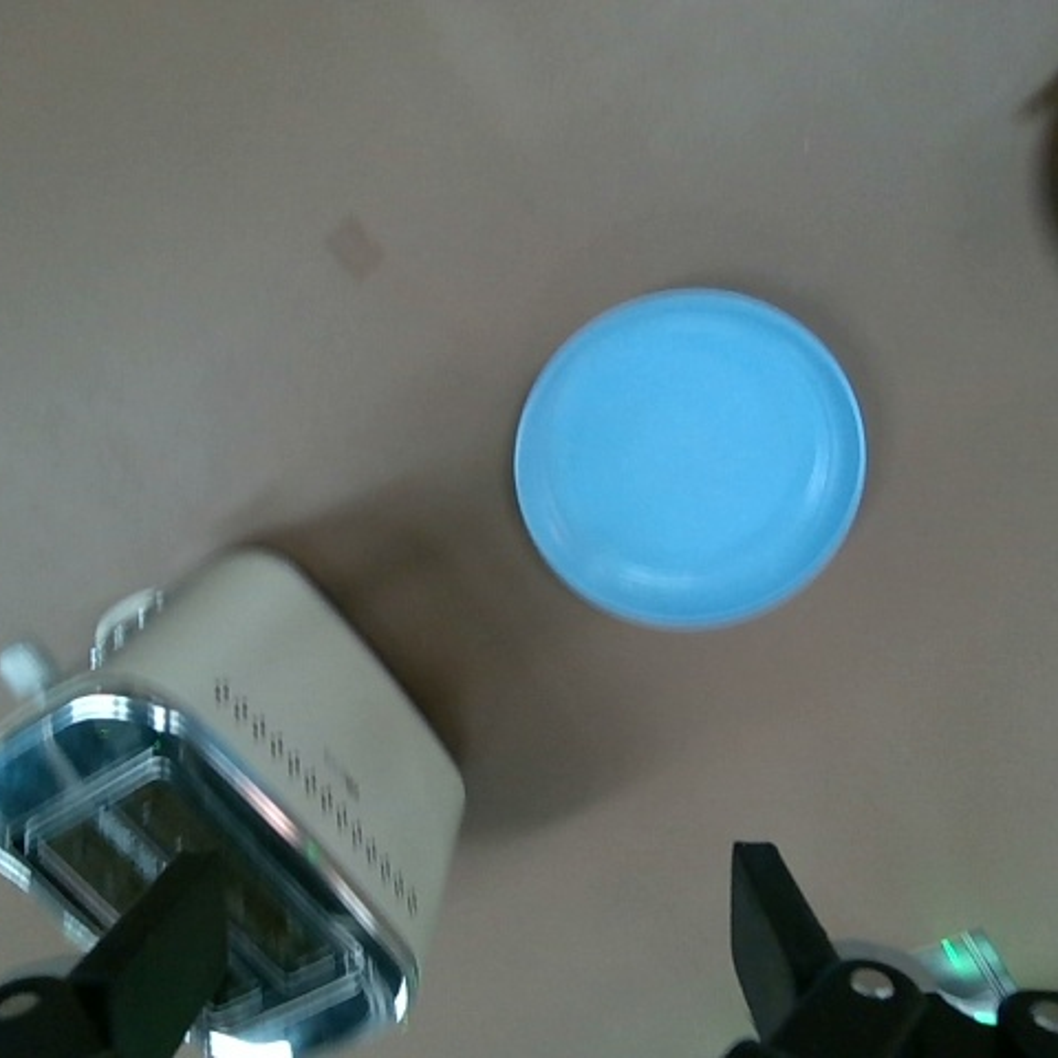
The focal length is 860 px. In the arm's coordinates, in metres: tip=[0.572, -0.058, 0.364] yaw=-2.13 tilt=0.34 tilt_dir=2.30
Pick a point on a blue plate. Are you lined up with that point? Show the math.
Blue plate: at (691, 439)
Going straight down, the gripper lands at: (578, 398)
Error right in the picture ≈ 0.065 m
Error up in the picture ≈ -0.025 m
Picture right, in the arm's axes = (cos(yaw), sin(yaw)) = (cos(-2.13), sin(-2.13)) = (-0.531, -0.848)
Picture up, in the arm's axes = (-sin(yaw), cos(yaw)) = (0.848, -0.531)
Move = error right × picture right + error up × picture up = 0.065 × (-0.531, -0.848) + (-0.025) × (0.848, -0.531) = (-0.056, -0.042) m
Goal = tip + move = (0.572, -0.058) + (-0.056, -0.042) = (0.516, -0.100) m
Length of the move = √((-0.056)² + (-0.042)²) = 0.070 m
Lined up (within 0.02 m)? 0.070 ≥ 0.02, so no
